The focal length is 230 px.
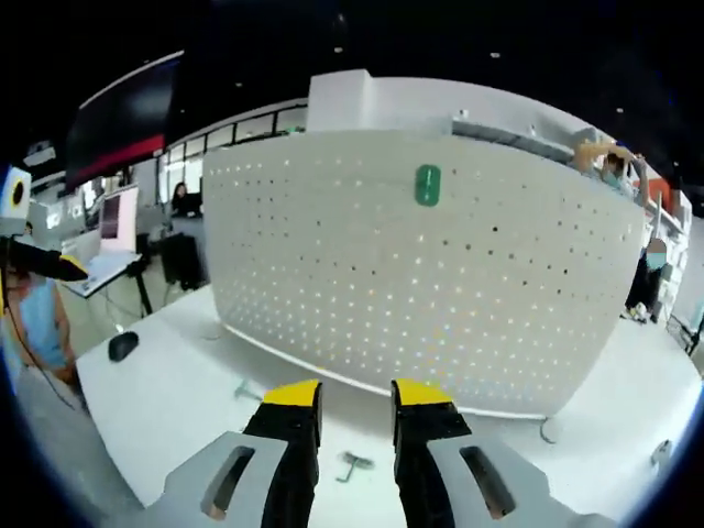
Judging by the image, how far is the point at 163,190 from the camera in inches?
161.35

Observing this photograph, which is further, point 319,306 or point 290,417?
point 319,306

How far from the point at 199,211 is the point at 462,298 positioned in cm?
297.4

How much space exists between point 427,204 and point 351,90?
2.81 metres

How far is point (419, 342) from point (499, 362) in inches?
4.62

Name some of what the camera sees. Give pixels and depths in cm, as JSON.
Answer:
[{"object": "white perforated mounting plate", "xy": [441, 286], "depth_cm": 25.2}]

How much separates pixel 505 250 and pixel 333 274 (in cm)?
20.8

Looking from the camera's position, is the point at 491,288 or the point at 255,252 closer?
the point at 491,288

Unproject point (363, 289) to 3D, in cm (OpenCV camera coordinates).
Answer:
(0.9, 2.1, 29.0)

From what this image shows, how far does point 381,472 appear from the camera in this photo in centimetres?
20.8

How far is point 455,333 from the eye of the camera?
0.863ft

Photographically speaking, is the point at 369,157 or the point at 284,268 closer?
the point at 369,157

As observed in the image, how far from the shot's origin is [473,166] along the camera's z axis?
198mm

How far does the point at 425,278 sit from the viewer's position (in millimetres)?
256

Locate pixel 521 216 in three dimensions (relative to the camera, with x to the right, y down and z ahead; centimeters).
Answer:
(17.2, -5.9, 19.3)

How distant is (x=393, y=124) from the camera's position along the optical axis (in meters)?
2.31

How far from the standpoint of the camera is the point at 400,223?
0.25 m

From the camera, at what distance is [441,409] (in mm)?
74
